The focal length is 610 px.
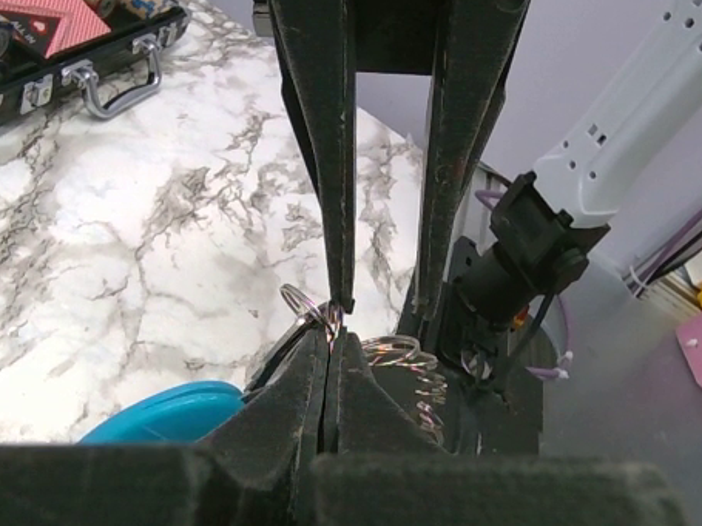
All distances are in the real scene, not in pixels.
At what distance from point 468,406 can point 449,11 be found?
40.1 cm

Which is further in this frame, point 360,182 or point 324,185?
point 360,182

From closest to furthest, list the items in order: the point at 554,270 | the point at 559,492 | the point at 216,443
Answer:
the point at 559,492 → the point at 216,443 → the point at 554,270

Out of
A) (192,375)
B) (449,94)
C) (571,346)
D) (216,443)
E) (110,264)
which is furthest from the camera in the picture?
(571,346)

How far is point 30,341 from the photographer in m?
0.331

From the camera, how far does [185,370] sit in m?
0.372

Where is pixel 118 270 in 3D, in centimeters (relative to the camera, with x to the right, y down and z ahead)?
(-15.2, 0.5, 39.6)

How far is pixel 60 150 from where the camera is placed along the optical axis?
0.441 m

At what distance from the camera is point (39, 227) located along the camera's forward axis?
385mm

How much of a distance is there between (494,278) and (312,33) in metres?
0.437

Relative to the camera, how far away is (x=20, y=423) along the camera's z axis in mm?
300

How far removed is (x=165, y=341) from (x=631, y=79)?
35.8 cm

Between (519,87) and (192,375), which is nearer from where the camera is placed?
(192,375)

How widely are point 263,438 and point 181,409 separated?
59 millimetres

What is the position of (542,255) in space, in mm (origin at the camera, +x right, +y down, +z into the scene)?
(155, -6, 486)

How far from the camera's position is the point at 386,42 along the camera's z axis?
0.575ft

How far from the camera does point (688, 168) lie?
0.750 meters

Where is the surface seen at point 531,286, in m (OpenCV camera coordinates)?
(0.155, 0.020, 0.517)

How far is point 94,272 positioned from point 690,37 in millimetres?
404

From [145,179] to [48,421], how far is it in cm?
21.6

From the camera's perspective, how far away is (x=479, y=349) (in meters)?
0.531

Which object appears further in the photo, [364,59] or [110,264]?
[110,264]

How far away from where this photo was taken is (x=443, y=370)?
0.502 meters
